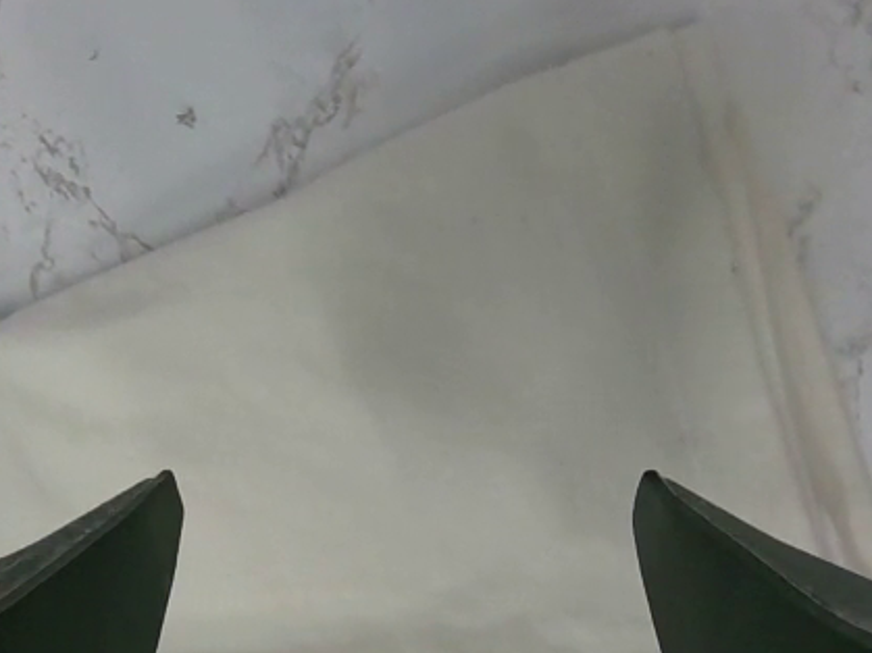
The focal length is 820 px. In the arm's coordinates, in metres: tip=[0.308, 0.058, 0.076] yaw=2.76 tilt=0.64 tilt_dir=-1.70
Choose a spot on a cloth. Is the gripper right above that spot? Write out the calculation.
Cloth: at (406, 381)
Spot straight below the gripper: (451, 405)
Gap right in the picture ≈ -0.011 m
Gap up in the picture ≈ 0.006 m
Picture right, in the arm's axes = (cos(yaw), sin(yaw)) = (cos(2.76), sin(2.76)) = (-0.928, 0.372)
Picture up, in the arm's axes = (-sin(yaw), cos(yaw)) = (-0.372, -0.928)
Move = gap right * picture right + gap up * picture up = -0.011 * (-0.928, 0.372) + 0.006 * (-0.372, -0.928) = (0.008, -0.010) m
Goal = tip + move = (0.308, 0.058) + (0.008, -0.010) = (0.316, 0.048) m
Length of the move = sqrt(0.008^2 + (-0.010)^2) = 0.013 m
Lined up (within 0.02 m)? 0.013 < 0.02, so yes
